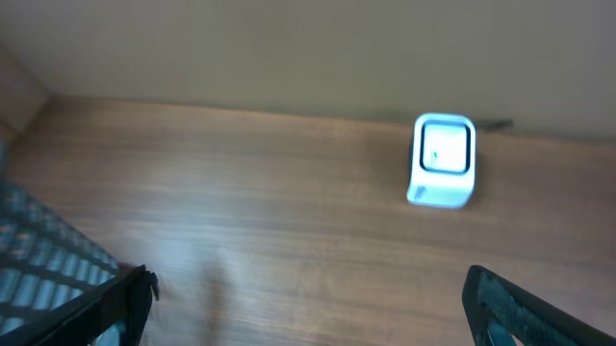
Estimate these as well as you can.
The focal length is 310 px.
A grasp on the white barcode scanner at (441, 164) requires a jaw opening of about 9.3 cm.
